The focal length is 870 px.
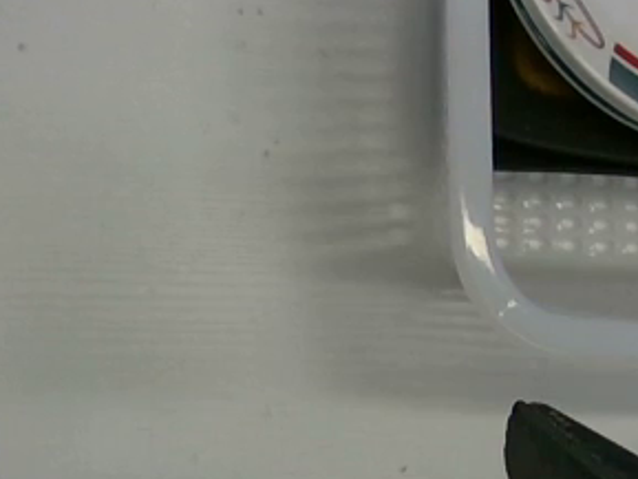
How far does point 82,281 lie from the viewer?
320 millimetres

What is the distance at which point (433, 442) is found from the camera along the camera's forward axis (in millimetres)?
347

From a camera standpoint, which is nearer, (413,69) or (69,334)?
(69,334)

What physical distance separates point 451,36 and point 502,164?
0.273 ft

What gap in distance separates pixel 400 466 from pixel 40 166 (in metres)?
0.182

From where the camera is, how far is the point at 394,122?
1.188ft

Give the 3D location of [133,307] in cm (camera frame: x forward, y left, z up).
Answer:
(32.3, 7.0, -2.6)

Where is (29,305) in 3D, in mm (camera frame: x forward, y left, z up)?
(313, 107, -24)

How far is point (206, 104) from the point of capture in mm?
343

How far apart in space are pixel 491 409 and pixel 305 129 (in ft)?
0.451

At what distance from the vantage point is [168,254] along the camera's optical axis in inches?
12.99

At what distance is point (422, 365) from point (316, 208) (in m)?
0.077

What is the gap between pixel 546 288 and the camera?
1.196 feet

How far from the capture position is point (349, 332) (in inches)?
13.55

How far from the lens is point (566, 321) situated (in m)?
0.257

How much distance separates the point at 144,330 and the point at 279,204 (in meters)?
0.072

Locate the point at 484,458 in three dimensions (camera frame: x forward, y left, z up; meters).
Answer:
(0.352, -0.068, -0.090)

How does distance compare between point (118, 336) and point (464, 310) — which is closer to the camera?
point (118, 336)

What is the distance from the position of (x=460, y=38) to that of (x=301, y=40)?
0.351 ft

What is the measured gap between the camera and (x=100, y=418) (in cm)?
31.4
